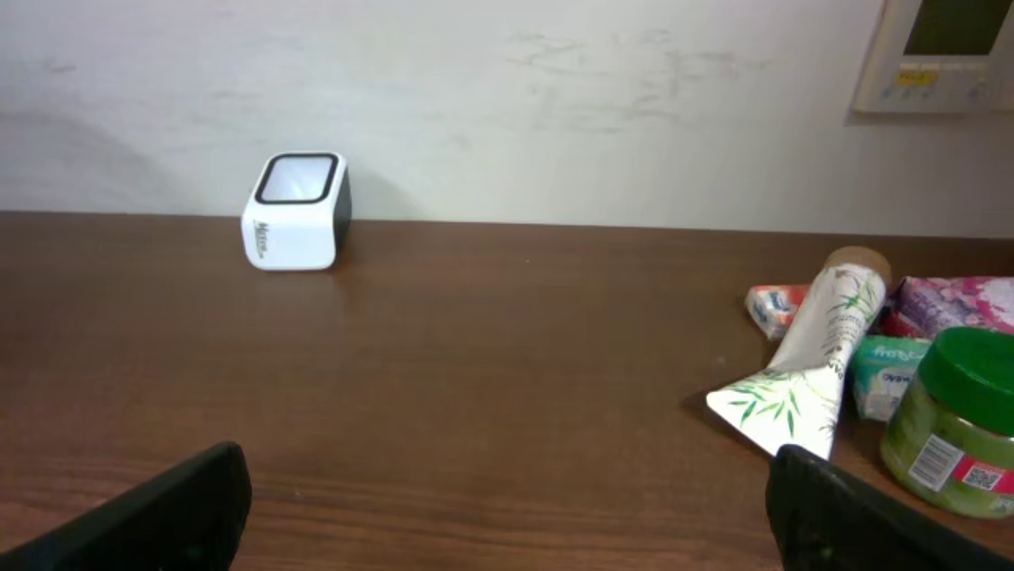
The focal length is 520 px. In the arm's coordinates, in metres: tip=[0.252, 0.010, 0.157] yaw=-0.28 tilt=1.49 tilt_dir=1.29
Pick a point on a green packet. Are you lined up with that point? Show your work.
Green packet: pixel (889, 356)
Where the gripper would land, going straight down: below the picture
Error right in the picture ≈ 0.270 m
Error up in the picture ≈ 0.222 m
Picture right, in the arm's axes = (cos(yaw), sin(yaw)) = (cos(-0.28), sin(-0.28)) = (0.961, -0.276)
Picture up, in the arm's axes = (-sin(yaw), cos(yaw)) = (0.276, 0.961)
Move = error right * picture right + error up * picture up = 0.270 * (0.961, -0.276) + 0.222 * (0.276, 0.961) = (0.321, 0.139) m
New position = tip + move = (0.252, 0.010) + (0.321, 0.139) = (0.573, 0.149) m
Length of the move = sqrt(0.321^2 + 0.139^2) = 0.350 m
Lined up (within 0.02 m)? 0.350 >= 0.02, so no
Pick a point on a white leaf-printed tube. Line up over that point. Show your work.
White leaf-printed tube: pixel (780, 405)
Where the gripper would land, going straight down: below the picture
Error right in the picture ≈ 0.171 m
Error up in the picture ≈ 0.174 m
Picture right, in the arm's axes = (cos(yaw), sin(yaw)) = (cos(-0.28), sin(-0.28)) = (0.961, -0.276)
Picture up, in the arm's axes = (-sin(yaw), cos(yaw)) = (0.276, 0.961)
Move = error right * picture right + error up * picture up = 0.171 * (0.961, -0.276) + 0.174 * (0.276, 0.961) = (0.212, 0.120) m
New position = tip + move = (0.252, 0.010) + (0.212, 0.120) = (0.464, 0.130) m
Length of the move = sqrt(0.212^2 + 0.120^2) = 0.244 m
Lined up before moving (within 0.02 m)? 0.244 >= 0.02, so no
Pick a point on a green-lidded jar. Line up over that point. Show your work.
Green-lidded jar: pixel (948, 438)
Where the gripper would land, going straight down: below the picture
Error right in the picture ≈ 0.233 m
Error up in the picture ≈ 0.128 m
Picture right, in the arm's axes = (cos(yaw), sin(yaw)) = (cos(-0.28), sin(-0.28)) = (0.961, -0.276)
Picture up, in the arm's axes = (-sin(yaw), cos(yaw)) = (0.276, 0.961)
Move = error right * picture right + error up * picture up = 0.233 * (0.961, -0.276) + 0.128 * (0.276, 0.961) = (0.259, 0.059) m
New position = tip + move = (0.252, 0.010) + (0.259, 0.059) = (0.511, 0.069) m
Length of the move = sqrt(0.259^2 + 0.059^2) = 0.266 m
Lined up before moving (within 0.02 m)? 0.266 >= 0.02, so no
